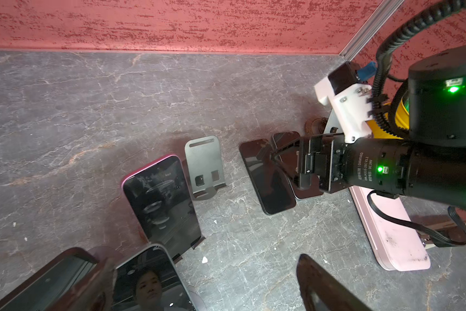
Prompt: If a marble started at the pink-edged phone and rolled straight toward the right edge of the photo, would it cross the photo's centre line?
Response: Yes

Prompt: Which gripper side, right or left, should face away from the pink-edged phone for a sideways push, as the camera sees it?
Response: Right

